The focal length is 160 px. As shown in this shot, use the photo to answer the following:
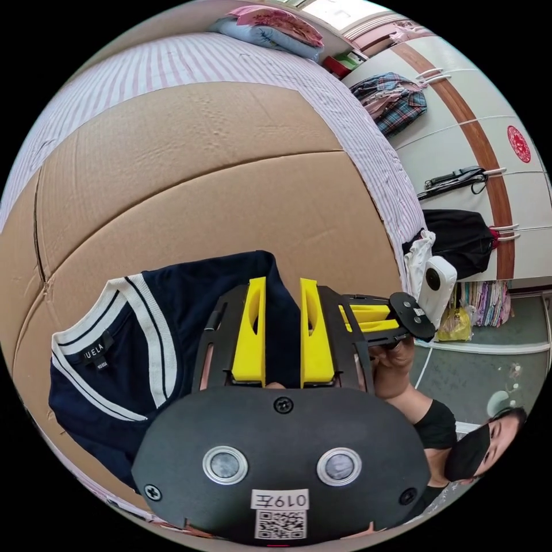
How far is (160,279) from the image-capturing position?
17.3 cm

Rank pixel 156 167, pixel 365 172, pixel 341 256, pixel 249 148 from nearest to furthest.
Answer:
pixel 156 167
pixel 249 148
pixel 341 256
pixel 365 172

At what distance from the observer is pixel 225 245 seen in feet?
0.745

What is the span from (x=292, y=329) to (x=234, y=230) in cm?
17.7

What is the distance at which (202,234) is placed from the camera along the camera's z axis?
0.212 m

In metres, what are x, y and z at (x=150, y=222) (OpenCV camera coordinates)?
(-0.180, -0.080, 0.176)

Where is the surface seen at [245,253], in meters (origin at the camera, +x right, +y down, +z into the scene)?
(-0.049, -0.039, 0.231)

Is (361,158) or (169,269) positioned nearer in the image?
(169,269)

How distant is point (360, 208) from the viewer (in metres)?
0.393

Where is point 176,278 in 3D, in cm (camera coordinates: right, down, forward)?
(-13.1, -0.2, 18.3)

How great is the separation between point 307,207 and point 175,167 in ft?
0.829

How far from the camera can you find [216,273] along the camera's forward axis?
21.4 cm

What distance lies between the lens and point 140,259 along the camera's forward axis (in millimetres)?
170

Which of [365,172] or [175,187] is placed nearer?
[175,187]

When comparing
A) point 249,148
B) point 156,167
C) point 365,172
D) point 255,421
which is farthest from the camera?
point 365,172

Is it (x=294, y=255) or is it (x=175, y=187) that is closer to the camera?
(x=175, y=187)

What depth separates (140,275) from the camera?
0.527 feet

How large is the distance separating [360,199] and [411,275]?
432mm

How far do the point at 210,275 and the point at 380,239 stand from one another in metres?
0.479

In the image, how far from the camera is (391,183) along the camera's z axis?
0.613 meters

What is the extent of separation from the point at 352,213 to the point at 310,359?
40.5 centimetres

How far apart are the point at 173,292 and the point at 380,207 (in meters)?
0.670

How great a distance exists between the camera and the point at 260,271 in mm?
236
